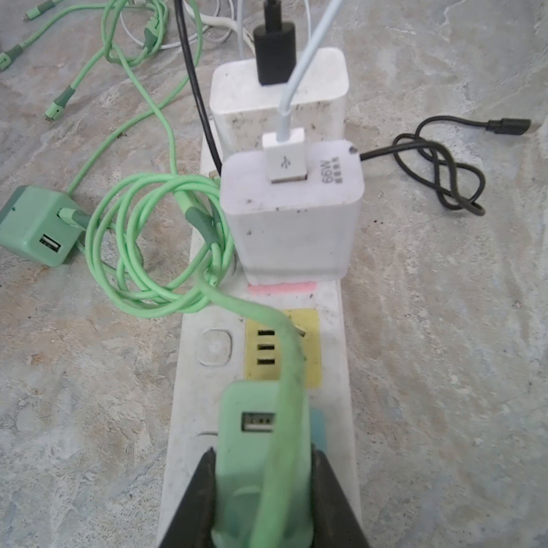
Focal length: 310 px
Can the hand, opened 3cm, get around the gripped mint green plug at (30, 229)? Answer: Nope.
Which of the white plug at (286, 155) and the gripped mint green plug at (30, 229) is at the greater distance from the camera? Answer: The gripped mint green plug.
